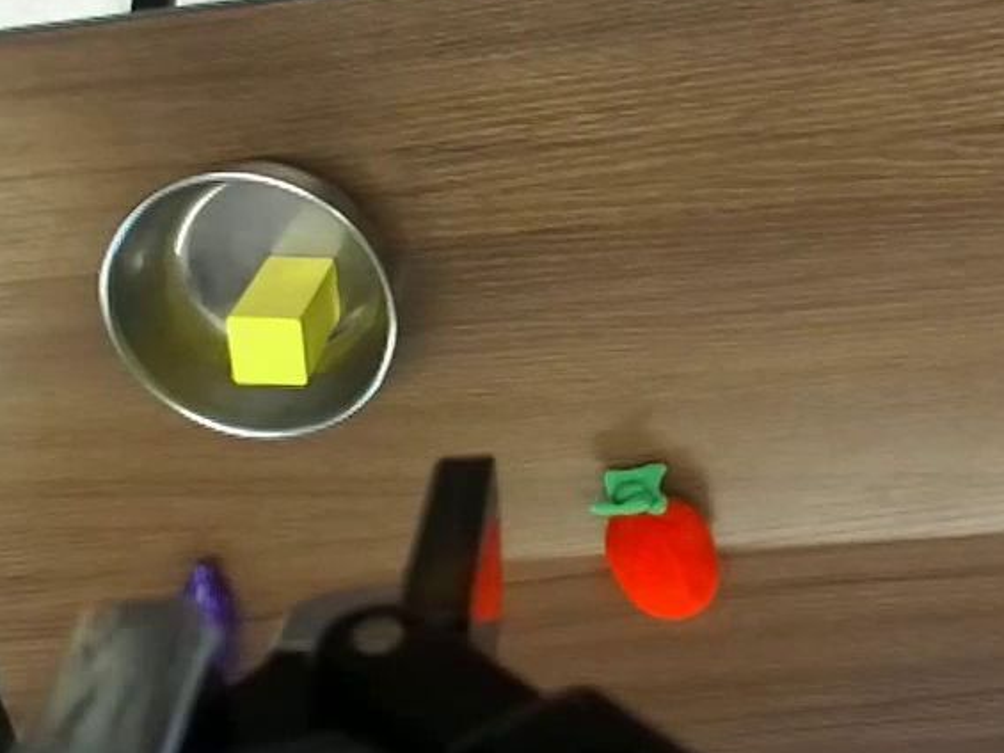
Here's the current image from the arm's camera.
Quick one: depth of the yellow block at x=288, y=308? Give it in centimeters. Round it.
Roughly 53 cm.

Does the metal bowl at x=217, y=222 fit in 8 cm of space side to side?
Nope

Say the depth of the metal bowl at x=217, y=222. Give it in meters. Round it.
The depth is 0.56 m.

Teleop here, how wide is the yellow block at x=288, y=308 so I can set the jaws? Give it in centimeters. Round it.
Around 4 cm across.

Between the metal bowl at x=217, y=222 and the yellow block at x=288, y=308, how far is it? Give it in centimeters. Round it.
They're about 6 cm apart.

